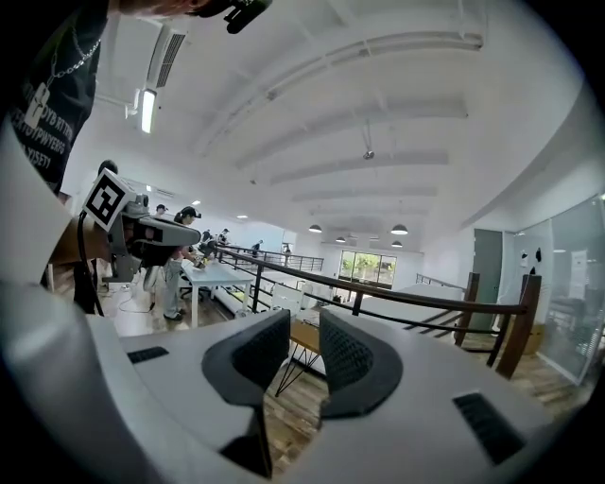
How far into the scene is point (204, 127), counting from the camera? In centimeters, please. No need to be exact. about 241 cm
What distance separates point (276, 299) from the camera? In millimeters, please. about 1577 mm
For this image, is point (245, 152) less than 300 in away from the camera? yes
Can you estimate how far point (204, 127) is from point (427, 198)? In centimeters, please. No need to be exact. about 701 cm
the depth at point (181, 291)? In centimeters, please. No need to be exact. about 239 cm
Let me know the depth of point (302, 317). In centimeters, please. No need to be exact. about 103 cm
